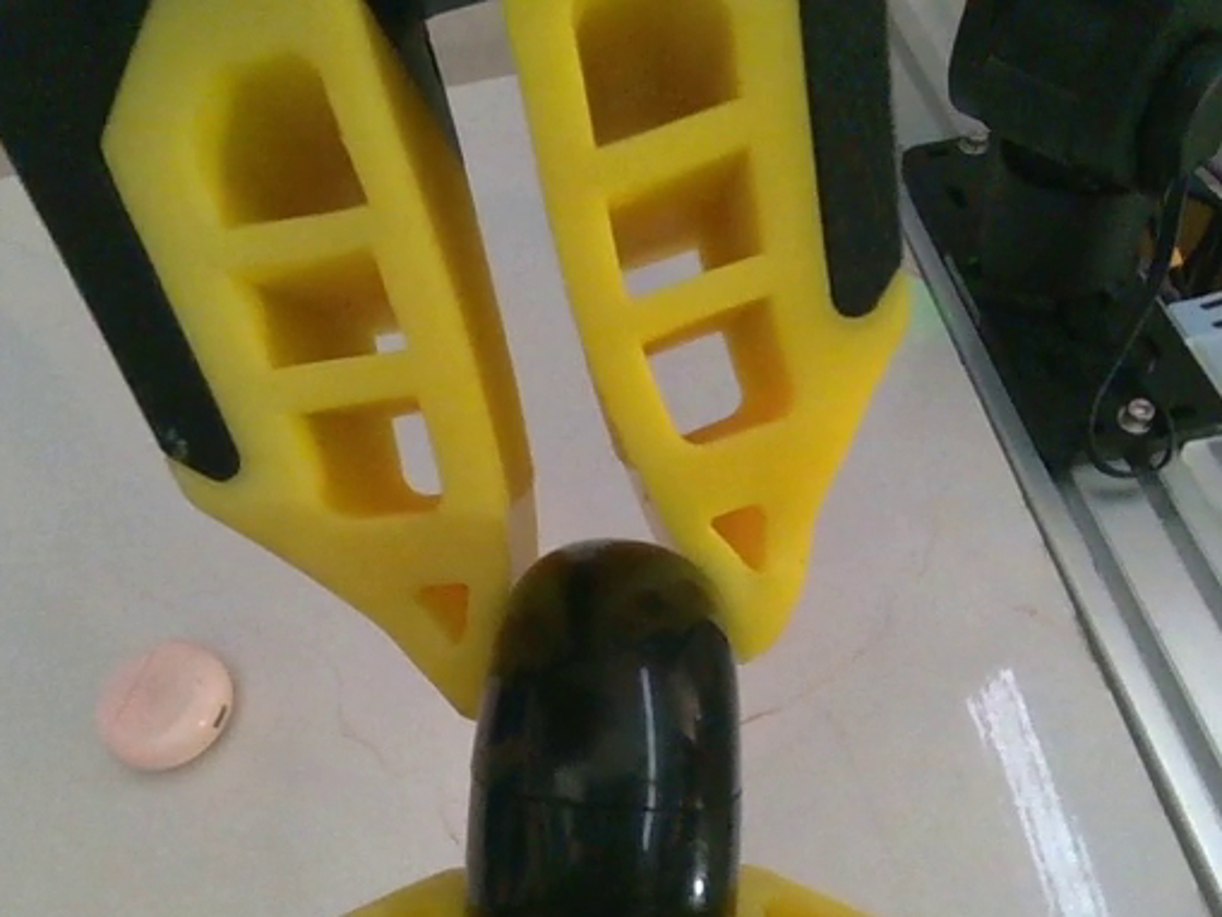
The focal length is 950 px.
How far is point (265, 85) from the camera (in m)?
0.065
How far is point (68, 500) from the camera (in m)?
0.427
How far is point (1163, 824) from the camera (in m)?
0.291
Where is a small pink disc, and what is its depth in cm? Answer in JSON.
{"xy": [164, 706], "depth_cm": 33.8}
